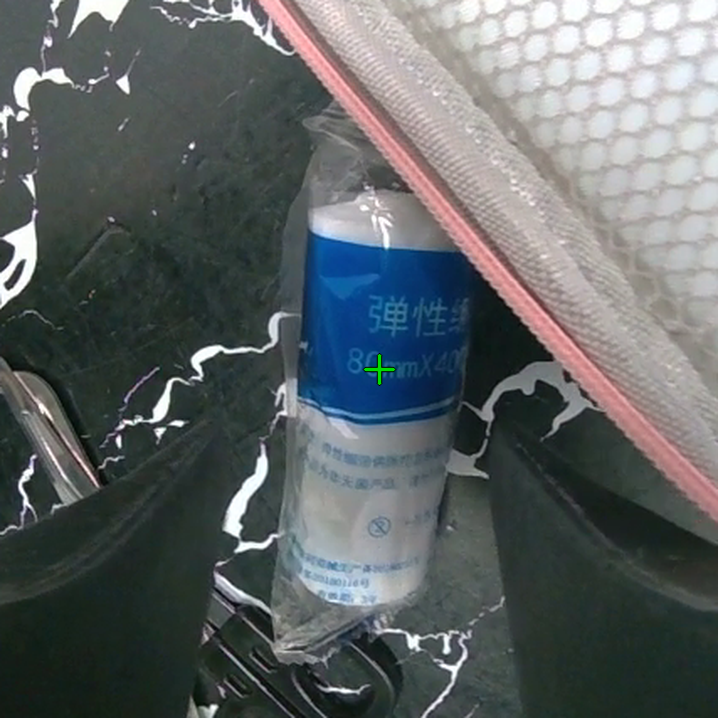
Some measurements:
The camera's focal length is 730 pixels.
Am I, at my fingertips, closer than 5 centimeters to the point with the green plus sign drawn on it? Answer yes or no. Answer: yes
